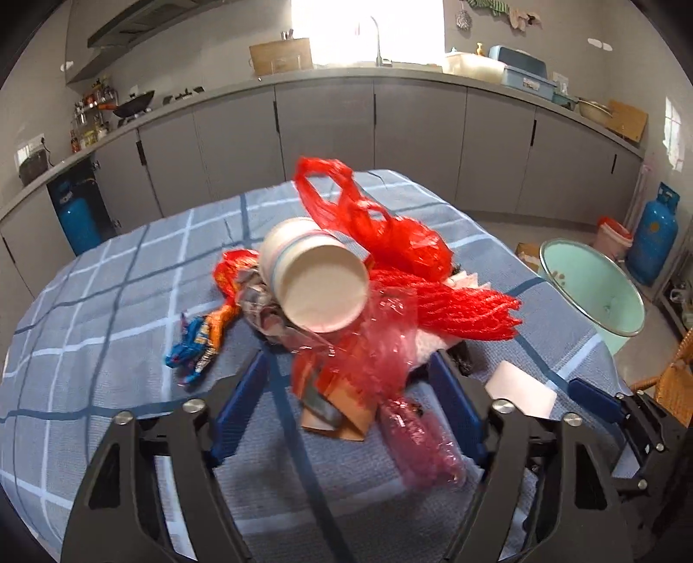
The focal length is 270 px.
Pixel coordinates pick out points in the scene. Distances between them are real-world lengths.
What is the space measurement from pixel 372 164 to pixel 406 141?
0.633 ft

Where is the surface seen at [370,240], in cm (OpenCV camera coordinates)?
(1.5, -2.9, 17.0)

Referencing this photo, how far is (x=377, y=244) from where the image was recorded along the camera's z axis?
17.1 centimetres

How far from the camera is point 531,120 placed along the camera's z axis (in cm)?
90.4

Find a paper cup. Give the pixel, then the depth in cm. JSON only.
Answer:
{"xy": [316, 277], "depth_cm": 14.2}

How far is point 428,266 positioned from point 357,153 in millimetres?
1109

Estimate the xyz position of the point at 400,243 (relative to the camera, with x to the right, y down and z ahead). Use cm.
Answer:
(3.5, -2.7, 17.0)

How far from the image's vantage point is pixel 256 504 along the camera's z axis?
0.120 metres

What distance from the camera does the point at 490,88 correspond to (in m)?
0.834

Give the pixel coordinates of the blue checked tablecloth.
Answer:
[108,303]

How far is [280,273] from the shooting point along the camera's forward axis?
139 millimetres

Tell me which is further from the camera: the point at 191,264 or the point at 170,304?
the point at 191,264

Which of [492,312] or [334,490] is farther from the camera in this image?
[492,312]

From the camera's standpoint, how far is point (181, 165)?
3.599ft

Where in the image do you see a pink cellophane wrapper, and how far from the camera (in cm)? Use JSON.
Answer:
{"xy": [385, 347], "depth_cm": 14.2}

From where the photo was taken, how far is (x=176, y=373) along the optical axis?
0.194 meters

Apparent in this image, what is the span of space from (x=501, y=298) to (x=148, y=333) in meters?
0.330

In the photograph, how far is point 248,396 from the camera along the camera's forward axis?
8.8 cm

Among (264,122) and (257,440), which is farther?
(264,122)

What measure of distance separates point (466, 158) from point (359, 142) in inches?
20.60
